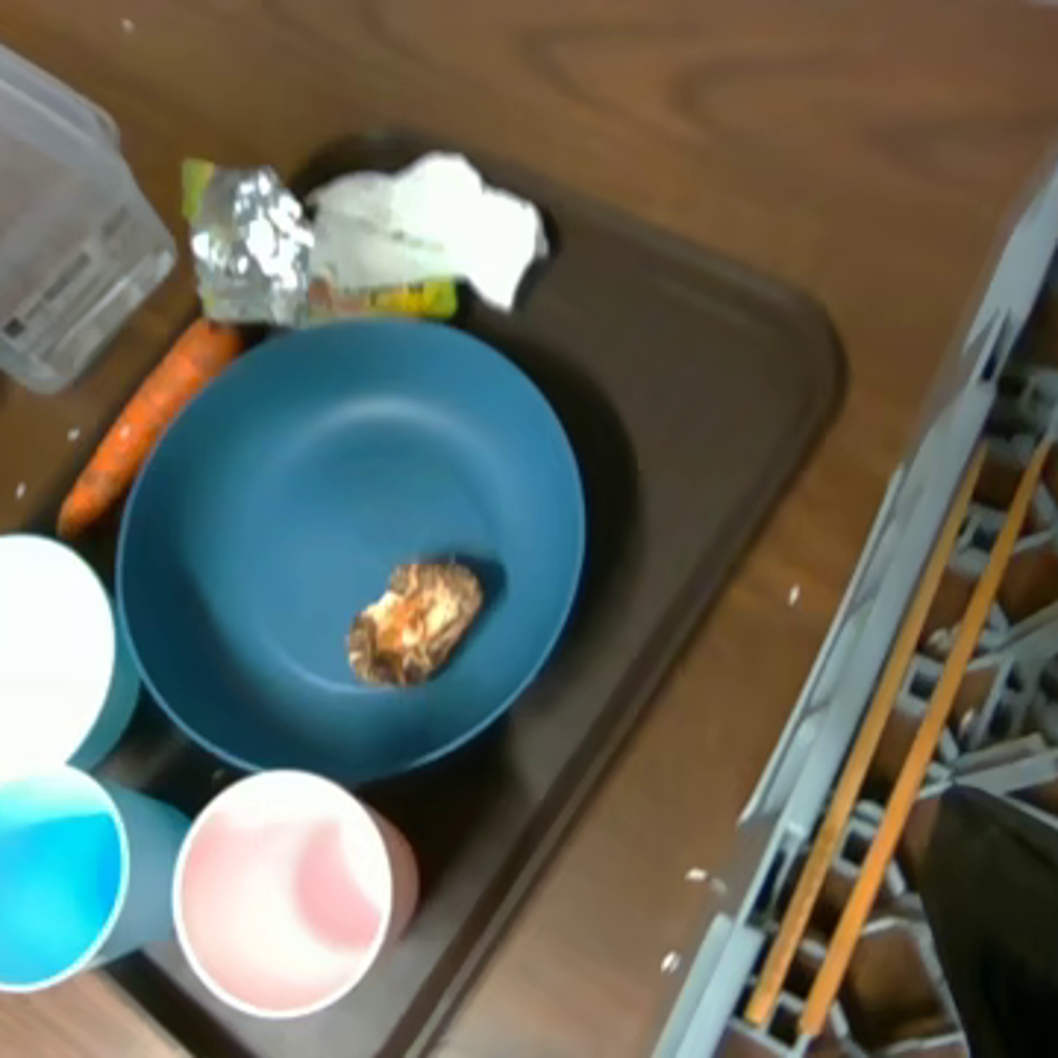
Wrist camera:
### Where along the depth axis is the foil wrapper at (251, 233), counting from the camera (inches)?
18.8 inches.

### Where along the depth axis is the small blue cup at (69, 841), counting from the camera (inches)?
15.3 inches.

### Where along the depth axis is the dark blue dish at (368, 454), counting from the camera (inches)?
17.9 inches.

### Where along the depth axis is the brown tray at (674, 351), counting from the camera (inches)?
17.5 inches.

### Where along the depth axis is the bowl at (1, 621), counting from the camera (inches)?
17.8 inches.

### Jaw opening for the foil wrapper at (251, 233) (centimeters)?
6.1 centimeters.

